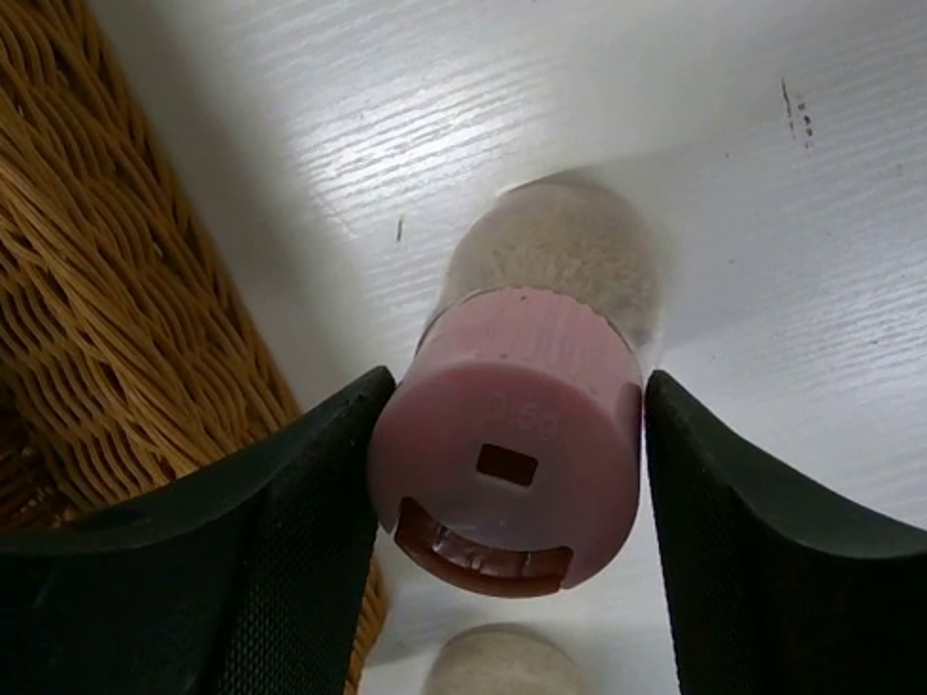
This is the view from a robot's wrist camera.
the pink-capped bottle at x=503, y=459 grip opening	4.1 cm
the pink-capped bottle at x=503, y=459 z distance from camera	12.0 cm
